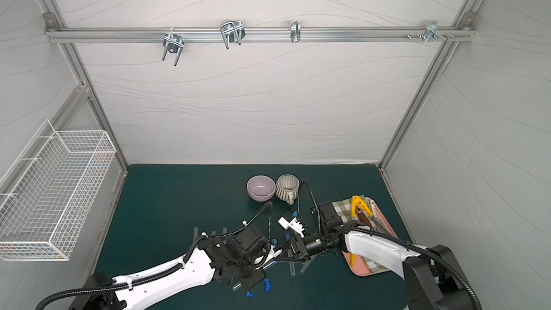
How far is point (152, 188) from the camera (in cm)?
111.1
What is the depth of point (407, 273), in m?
0.480
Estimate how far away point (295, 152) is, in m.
1.233
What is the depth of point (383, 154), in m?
1.237
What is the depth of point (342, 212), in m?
1.066
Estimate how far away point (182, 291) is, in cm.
52.2
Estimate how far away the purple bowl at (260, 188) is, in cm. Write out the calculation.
Physical size ~ 11.7 cm
Edges: (246, 188), (275, 188)
Apparent size = 275 - 246 = 29 px
Focal length ~ 270 px
Depth = focal length * physical size / apparent size = 270 * 11.7 / 29 = 108.9 cm
